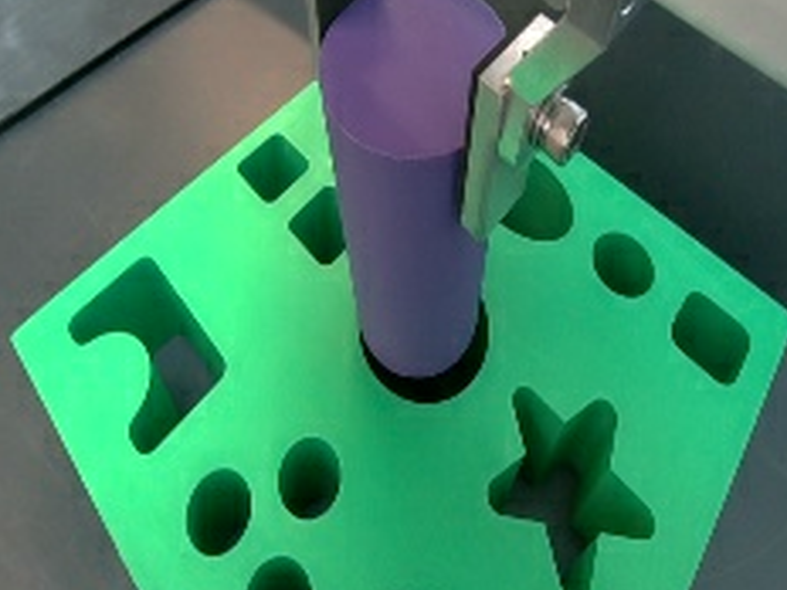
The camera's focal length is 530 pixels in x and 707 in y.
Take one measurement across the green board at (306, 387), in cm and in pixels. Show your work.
True span ≈ 26.7 cm
Opposite edges: (35, 315), (723, 498)
Span in pixels = √((723 - 35)² + (498 - 315)²) = 712 px
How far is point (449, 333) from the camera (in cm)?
18.6
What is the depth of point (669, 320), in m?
0.217
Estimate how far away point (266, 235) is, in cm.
23.5
